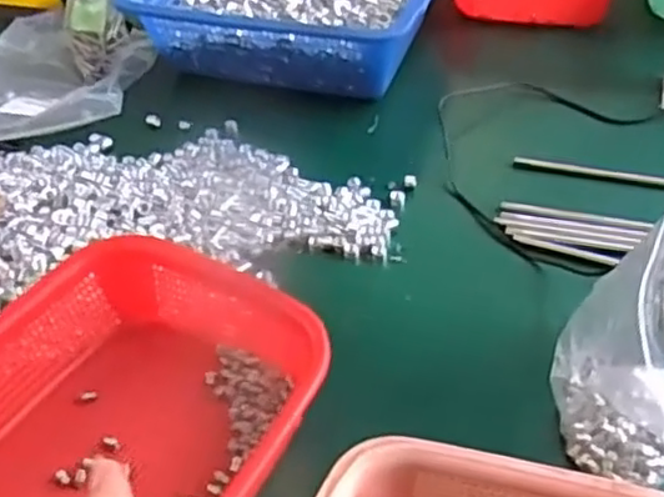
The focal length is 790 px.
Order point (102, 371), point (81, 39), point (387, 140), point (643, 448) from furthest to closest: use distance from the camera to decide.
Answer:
point (81, 39) > point (387, 140) > point (102, 371) > point (643, 448)

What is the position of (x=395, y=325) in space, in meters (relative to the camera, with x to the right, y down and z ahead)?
(0.048, 0.059, 0.603)

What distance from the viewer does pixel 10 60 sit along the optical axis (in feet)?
2.90

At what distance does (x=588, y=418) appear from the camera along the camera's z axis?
50.0 cm

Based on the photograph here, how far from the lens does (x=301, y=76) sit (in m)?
0.80

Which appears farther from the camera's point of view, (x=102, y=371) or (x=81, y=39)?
(x=81, y=39)

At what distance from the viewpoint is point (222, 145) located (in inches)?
29.88

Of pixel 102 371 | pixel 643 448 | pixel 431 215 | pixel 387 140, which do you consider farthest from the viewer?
pixel 387 140

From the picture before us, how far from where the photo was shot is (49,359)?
0.54 metres

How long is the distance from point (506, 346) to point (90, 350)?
0.30 meters

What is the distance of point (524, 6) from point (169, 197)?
0.49m

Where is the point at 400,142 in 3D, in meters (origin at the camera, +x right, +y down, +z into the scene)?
(0.065, -0.101, 0.751)

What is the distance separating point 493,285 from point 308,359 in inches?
7.54

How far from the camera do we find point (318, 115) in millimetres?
797

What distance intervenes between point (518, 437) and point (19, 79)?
66.6 cm

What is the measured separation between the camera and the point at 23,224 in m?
0.66

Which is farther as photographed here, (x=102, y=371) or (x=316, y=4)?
(x=316, y=4)

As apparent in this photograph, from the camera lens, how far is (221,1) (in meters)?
0.85

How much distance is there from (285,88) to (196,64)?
10.2cm

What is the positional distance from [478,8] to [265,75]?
0.29m

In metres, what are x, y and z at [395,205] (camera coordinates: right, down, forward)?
(0.055, -0.038, 0.689)

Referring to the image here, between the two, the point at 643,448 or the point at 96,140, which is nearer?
the point at 643,448

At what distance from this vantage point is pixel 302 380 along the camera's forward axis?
476 millimetres
